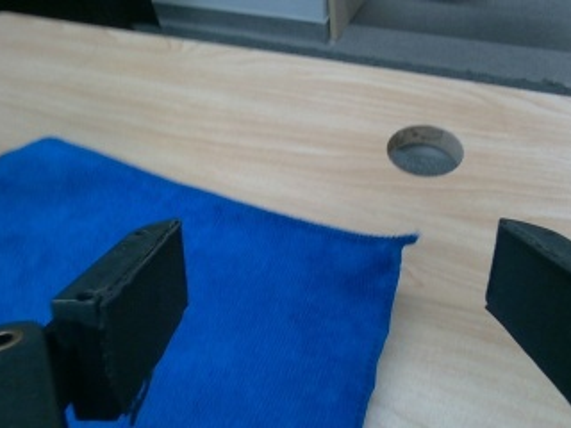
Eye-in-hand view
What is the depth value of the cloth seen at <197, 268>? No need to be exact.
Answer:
223 mm
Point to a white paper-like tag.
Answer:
not found
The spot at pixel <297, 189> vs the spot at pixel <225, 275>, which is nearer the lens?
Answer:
the spot at pixel <225, 275>
